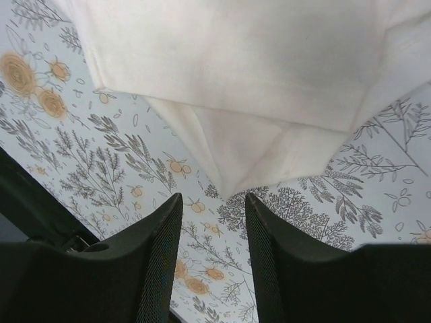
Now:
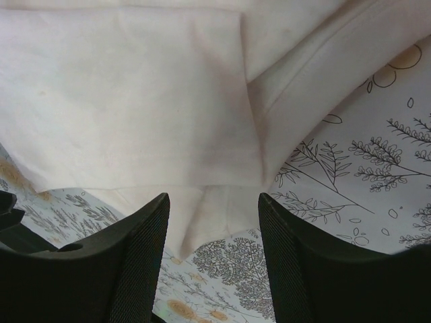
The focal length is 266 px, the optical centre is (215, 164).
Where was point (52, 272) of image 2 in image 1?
on the gripper
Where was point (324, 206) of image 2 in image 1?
[387, 164]
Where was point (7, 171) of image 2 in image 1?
[15, 72]
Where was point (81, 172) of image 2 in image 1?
[163, 79]
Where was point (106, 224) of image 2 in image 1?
[128, 157]
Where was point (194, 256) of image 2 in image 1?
[223, 204]
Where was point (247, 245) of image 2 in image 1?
[290, 196]
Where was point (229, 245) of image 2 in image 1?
[271, 195]
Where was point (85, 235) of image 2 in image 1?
[89, 167]
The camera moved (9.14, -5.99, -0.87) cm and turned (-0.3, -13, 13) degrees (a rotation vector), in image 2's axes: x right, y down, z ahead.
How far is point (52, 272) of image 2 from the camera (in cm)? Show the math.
In image 1: it moves with the camera, so can't triangulate
Depth by eye ≈ 4.7 cm
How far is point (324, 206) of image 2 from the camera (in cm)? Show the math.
In image 1: (387, 164)
Lens distortion: small
Corrected for the turn = (387, 164) rotated by (0.3, 13, -13) degrees = (483, 108)
Disparity in x = 483 - 324 = 159 px
Pixels from centre = 483 - 215 = 268 px
Depth = (focal length * move right - pixels from centre * move ahead) / disparity = (266 * 9.14 - 268 * (-0.87)) / 159 = (2431.24 - (-233.16)) / 159 = 2664.4 / 159 = 16.8 cm
